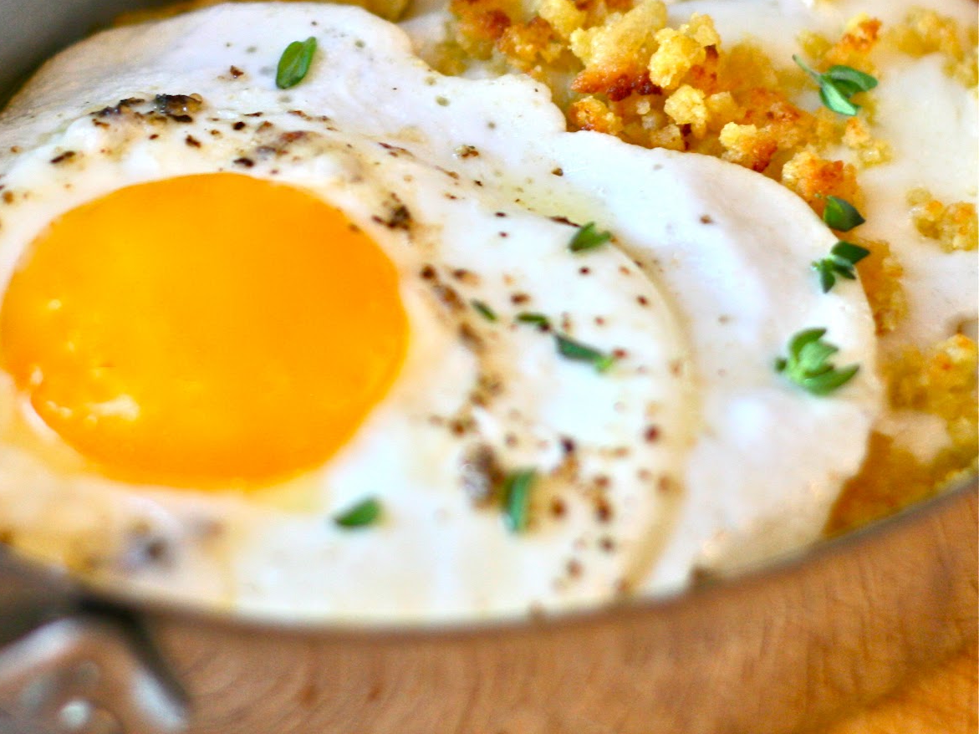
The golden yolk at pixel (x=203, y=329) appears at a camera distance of 21.9 centimeters.
